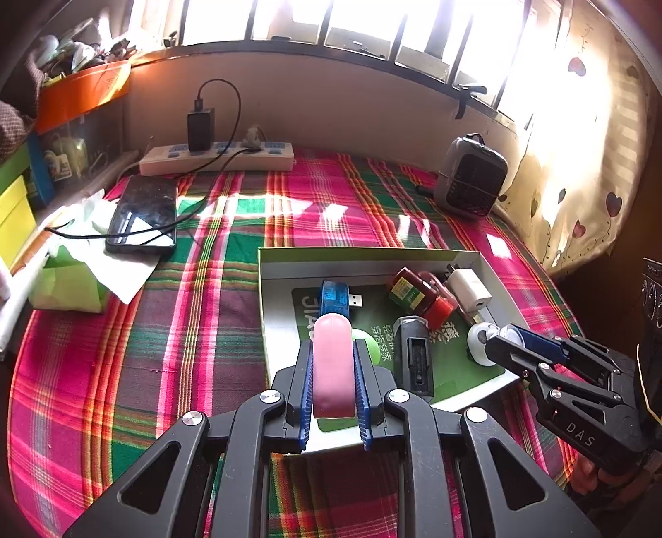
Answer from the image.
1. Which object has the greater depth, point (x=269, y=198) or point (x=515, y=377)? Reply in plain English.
Of point (x=269, y=198) and point (x=515, y=377), the more distant from the viewpoint is point (x=269, y=198).
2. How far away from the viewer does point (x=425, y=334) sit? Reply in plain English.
Point (x=425, y=334) lies at roughly 18.3 cm from the camera.
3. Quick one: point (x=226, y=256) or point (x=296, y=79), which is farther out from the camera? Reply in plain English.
Of point (x=296, y=79) and point (x=226, y=256), the one farther from the camera is point (x=296, y=79).
